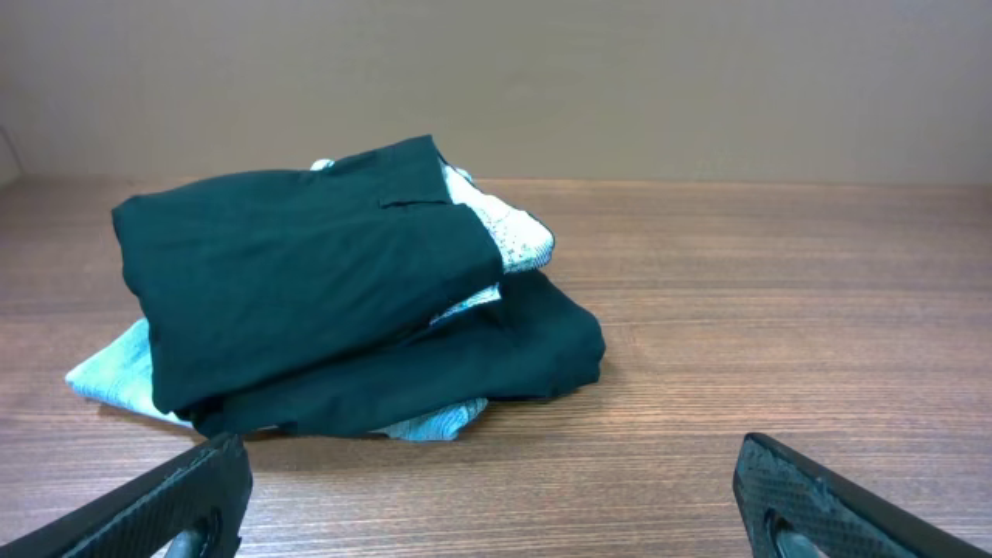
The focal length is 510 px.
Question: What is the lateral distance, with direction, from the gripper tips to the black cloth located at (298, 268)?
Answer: 10 centimetres to the left

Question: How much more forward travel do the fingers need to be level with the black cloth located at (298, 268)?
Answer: about 17 centimetres

